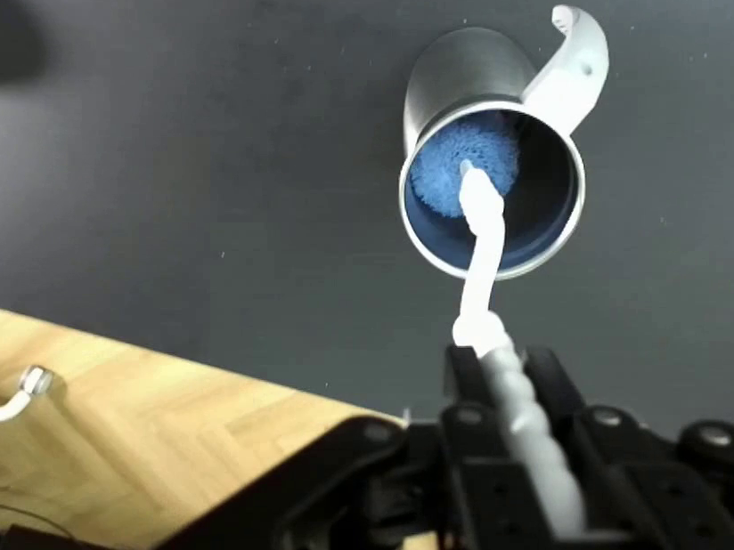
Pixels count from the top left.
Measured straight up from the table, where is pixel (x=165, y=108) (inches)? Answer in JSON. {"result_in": 0.0}
